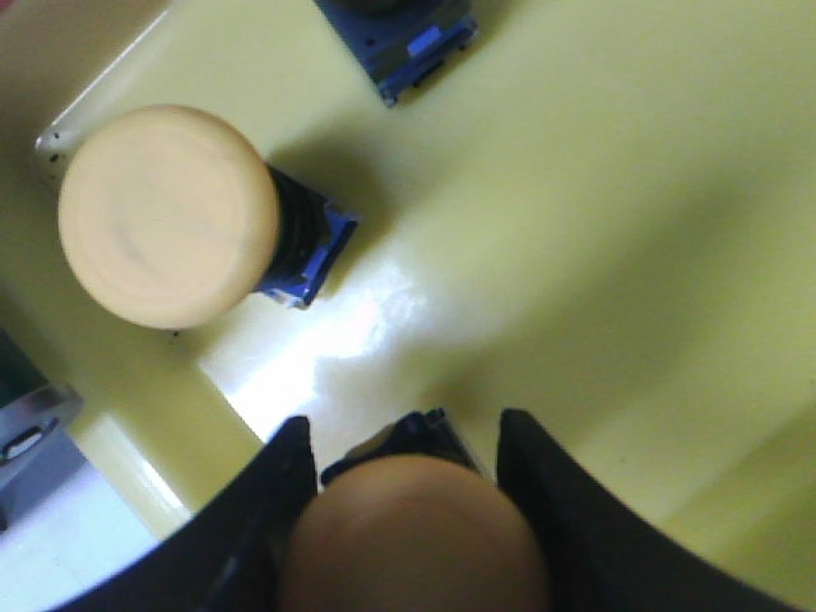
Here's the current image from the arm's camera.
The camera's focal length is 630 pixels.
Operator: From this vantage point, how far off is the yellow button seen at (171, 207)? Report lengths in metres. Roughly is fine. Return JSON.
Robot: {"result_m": 0.11}
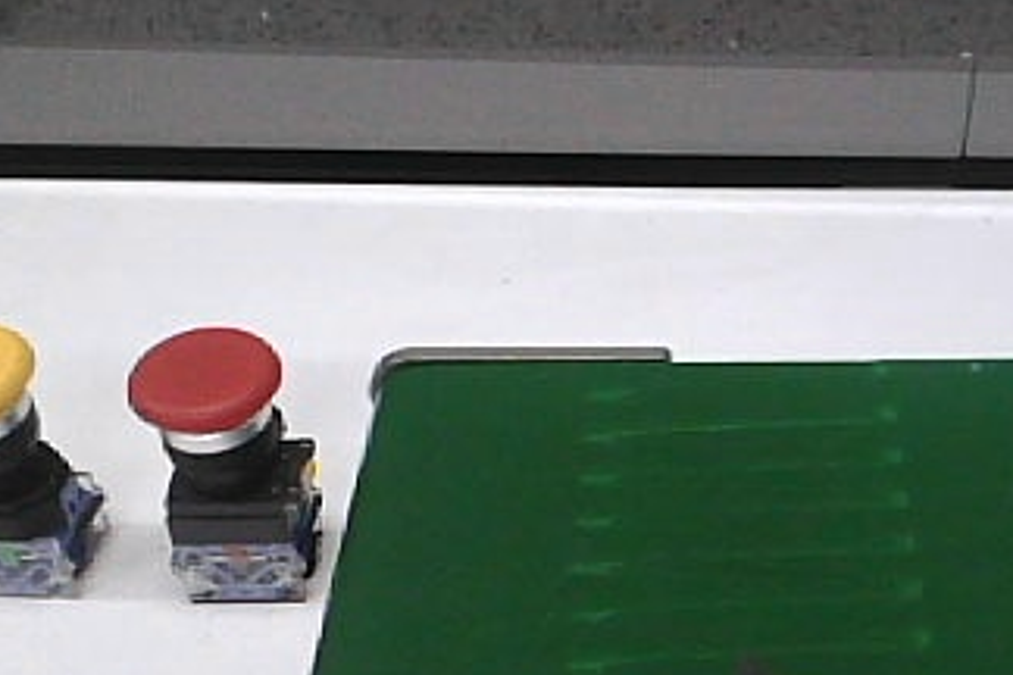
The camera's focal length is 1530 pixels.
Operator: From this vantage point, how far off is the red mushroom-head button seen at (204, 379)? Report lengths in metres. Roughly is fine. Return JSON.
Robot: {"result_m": 0.40}
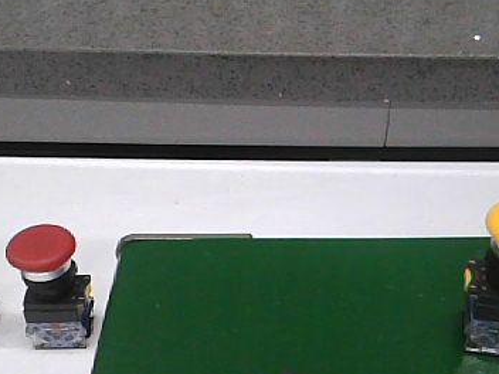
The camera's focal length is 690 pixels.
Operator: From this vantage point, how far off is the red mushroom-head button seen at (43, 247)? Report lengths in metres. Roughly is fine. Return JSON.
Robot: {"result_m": 0.40}
